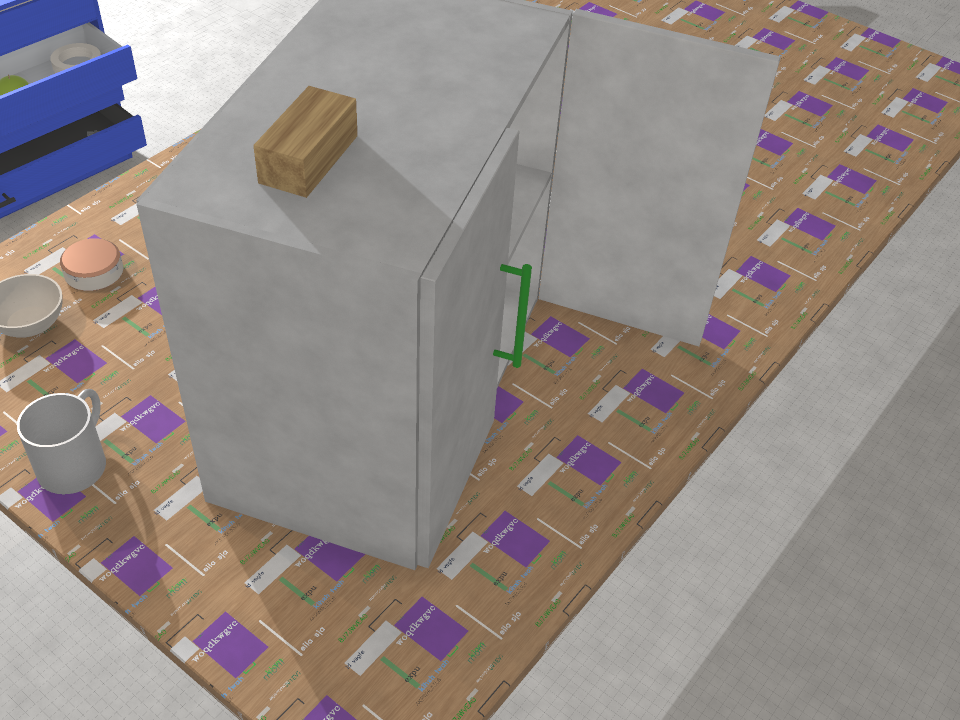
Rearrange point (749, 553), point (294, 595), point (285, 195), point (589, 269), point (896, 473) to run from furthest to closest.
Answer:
point (896, 473), point (749, 553), point (589, 269), point (294, 595), point (285, 195)

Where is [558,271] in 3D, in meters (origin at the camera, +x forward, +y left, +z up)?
(1.578, -0.113, 0.128)

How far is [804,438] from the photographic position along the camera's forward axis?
2291 mm

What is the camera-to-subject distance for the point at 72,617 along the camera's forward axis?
1929mm

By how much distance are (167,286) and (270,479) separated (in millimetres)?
290

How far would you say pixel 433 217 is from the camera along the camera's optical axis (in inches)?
40.29

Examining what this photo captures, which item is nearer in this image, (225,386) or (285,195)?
(285,195)

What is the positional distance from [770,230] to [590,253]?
0.399 meters

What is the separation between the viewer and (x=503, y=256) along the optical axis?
48.19 inches

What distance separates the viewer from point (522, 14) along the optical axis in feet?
4.212

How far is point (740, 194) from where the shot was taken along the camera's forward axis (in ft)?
4.519

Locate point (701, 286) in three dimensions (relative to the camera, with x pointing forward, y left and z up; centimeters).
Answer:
(150.1, -30.4, 10.1)

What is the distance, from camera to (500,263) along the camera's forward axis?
3.998 feet

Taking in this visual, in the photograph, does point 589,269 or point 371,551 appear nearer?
point 371,551

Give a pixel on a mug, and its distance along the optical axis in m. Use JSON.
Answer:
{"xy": [57, 426], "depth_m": 1.380}

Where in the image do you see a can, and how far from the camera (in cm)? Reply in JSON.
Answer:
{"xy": [91, 264], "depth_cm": 158.9}

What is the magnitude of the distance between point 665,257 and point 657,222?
58 mm

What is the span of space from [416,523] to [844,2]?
2.973m

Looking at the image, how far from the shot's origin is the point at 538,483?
1.401m
